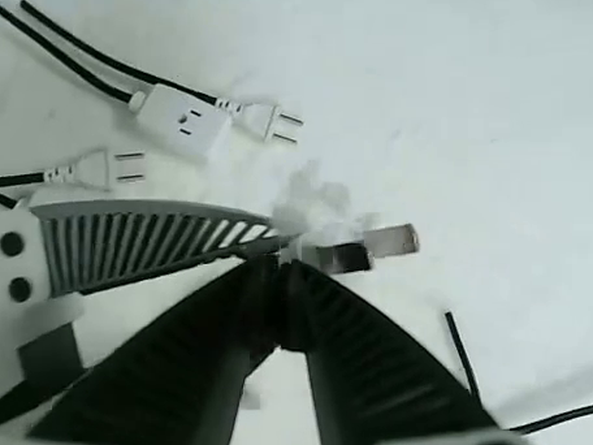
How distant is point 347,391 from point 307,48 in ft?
1.001

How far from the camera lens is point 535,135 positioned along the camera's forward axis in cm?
37.6

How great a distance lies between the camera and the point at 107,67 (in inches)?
13.56

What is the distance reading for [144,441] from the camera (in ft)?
0.260

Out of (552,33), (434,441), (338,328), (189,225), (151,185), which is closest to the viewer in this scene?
(434,441)

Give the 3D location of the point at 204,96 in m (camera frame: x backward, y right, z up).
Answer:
(-0.345, -0.054, 0.074)

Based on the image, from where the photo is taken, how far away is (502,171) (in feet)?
1.209

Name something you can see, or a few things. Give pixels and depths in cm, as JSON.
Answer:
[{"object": "socket", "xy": [182, 122], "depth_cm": 32.7}]

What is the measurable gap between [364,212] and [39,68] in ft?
0.675

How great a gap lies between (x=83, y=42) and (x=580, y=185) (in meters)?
0.319

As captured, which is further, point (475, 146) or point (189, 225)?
point (475, 146)

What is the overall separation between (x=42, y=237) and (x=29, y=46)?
9.06 inches

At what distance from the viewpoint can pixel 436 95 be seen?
37.1 cm

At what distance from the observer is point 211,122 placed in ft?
1.078

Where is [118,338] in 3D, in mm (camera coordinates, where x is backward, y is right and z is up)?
(-321, -95, -62)

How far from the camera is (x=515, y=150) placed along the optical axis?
37.2 centimetres

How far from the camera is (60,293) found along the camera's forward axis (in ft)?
0.517

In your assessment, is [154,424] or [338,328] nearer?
[154,424]
